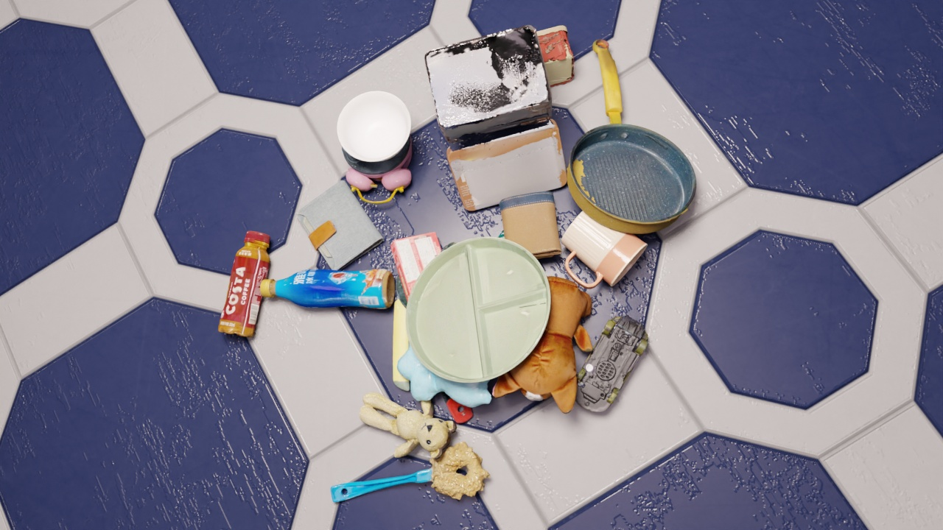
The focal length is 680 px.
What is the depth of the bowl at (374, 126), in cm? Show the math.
Endpoints: (336, 126), (411, 126)
Real size ≈ 12.0 cm
Apparent size = 411 − 336 = 75 px
Depth = focal length × real size ÷ apparent size = 680 × 12.0 ÷ 75 = 108.8 cm
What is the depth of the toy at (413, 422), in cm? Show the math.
Endpoints: (359, 414), (455, 429)
Real size ≈ 15.1 cm
Apparent size = √((455 − 359)² + (429 − 414)²) = 97 px
Depth = focal length × real size ÷ apparent size = 680 × 15.1 ÷ 97 = 105.9 cm
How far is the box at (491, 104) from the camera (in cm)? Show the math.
Endpoints: (476, 38), (516, 196)
Real size ≈ 25.3 cm
Apparent size = √((516 − 476)² + (196 − 38)²) = 163 px
Depth = focal length × real size ÷ apparent size = 680 × 25.3 ÷ 163 = 105.5 cm
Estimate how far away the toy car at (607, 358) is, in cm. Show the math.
Endpoints: (635, 320), (585, 409)
Real size ≈ 15.5 cm
Apparent size = √((635 − 585)² + (409 − 320)²) = 102 px
Depth = focal length × real size ÷ apparent size = 680 × 15.5 ÷ 102 = 103.3 cm
